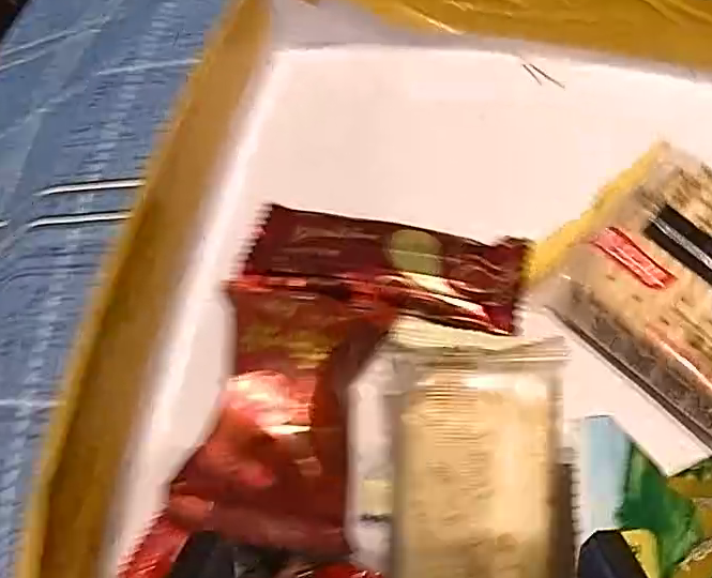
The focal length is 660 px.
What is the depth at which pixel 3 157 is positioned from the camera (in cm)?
29.4

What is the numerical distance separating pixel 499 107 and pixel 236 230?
0.340 ft

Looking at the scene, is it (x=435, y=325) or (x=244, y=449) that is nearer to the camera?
(x=244, y=449)

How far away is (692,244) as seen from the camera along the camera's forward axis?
0.173 meters

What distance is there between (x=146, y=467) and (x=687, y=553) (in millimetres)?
143

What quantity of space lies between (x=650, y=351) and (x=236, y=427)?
11.0 centimetres

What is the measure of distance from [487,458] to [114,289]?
101mm

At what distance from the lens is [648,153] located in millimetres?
197

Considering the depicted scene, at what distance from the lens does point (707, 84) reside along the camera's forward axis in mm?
230

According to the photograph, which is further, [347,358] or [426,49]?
[426,49]

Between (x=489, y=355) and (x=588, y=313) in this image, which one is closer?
(x=489, y=355)

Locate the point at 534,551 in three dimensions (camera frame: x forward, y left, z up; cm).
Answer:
(13.7, -4.0, -5.9)

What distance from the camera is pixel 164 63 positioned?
10.61 inches

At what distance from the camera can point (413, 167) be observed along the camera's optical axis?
22.1cm

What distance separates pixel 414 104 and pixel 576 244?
0.283 feet

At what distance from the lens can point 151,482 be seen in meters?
0.172

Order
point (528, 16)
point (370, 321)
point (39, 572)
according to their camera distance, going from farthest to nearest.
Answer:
point (528, 16) → point (370, 321) → point (39, 572)

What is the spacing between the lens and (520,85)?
236mm

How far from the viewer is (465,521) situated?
0.140 meters

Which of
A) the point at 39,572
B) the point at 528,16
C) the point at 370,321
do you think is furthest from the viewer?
the point at 528,16

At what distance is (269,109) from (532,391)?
0.495 ft

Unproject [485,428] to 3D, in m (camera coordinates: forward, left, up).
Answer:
(0.145, -0.029, -0.031)

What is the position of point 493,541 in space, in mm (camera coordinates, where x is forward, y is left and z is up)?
(138, -31, -56)
